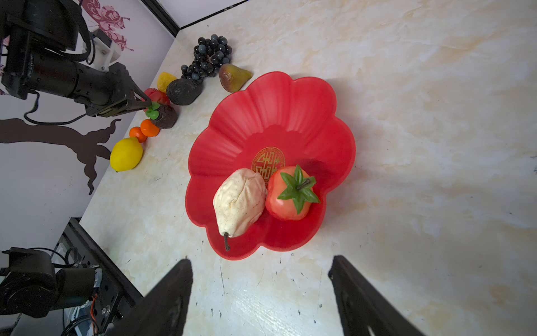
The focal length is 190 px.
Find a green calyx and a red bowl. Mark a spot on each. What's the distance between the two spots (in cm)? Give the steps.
Green calyx: pixel (299, 191), depth ≈ 20.2 cm
Red bowl: pixel (275, 125), depth ≈ 32.3 cm
Gap in the image plane ≈ 9.0 cm
Depth gap = 32.3 - 20.2 = 12.1 cm
Distance = √(gap in the image plane² + depth gap²) = √(9.0² + 12.1²) = 15.1 cm
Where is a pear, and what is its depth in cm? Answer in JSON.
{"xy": [233, 76], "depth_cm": 37.6}
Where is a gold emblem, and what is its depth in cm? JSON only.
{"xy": [269, 160], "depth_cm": 30.3}
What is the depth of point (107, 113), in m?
0.372
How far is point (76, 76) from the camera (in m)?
0.289
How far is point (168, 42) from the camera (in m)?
0.749
